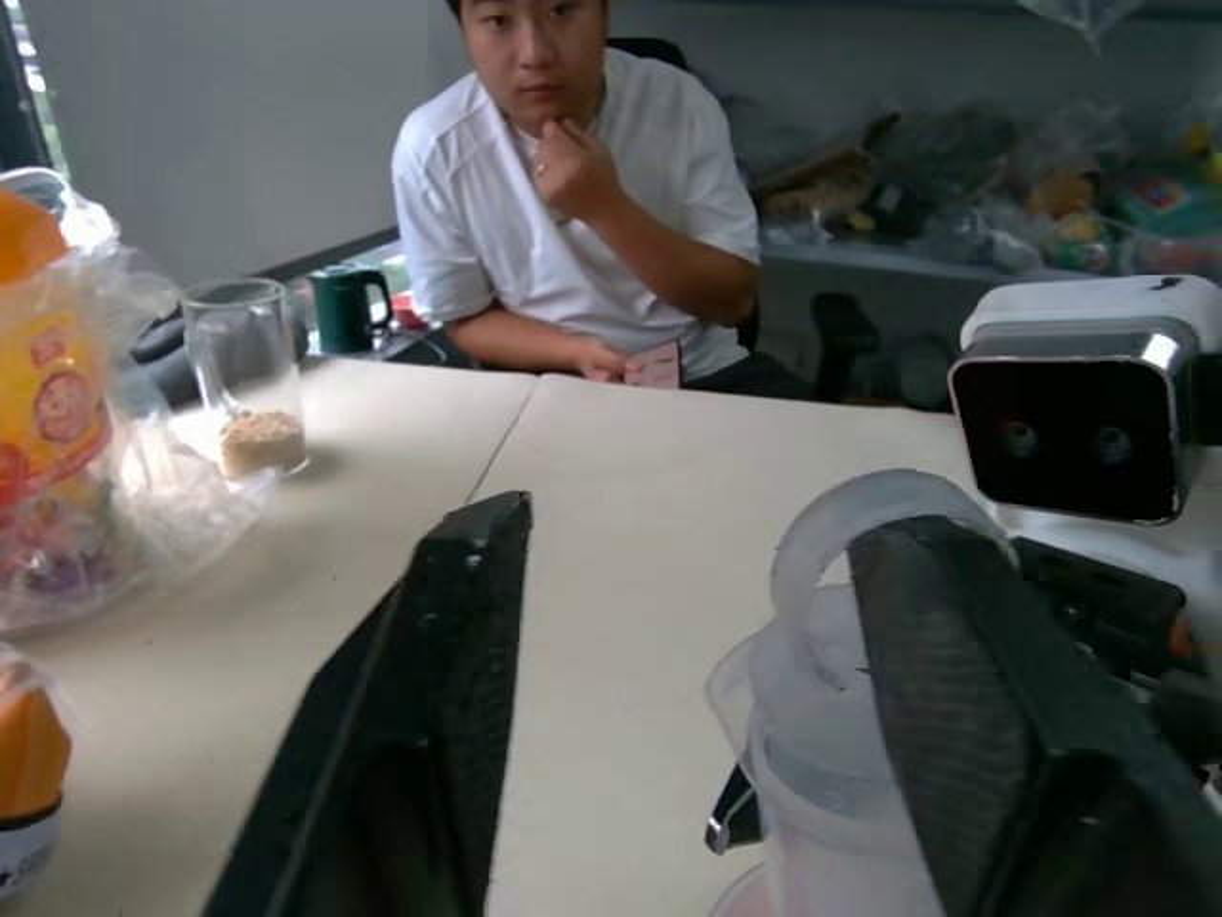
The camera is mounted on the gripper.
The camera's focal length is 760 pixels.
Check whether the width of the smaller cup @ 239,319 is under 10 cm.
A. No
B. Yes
B

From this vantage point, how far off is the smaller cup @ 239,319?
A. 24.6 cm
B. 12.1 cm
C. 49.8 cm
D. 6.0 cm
C

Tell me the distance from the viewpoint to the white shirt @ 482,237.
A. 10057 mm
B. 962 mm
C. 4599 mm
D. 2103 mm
B

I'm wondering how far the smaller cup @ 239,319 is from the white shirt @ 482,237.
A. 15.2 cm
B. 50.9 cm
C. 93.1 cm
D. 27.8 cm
B

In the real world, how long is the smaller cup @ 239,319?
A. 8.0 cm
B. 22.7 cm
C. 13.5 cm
C

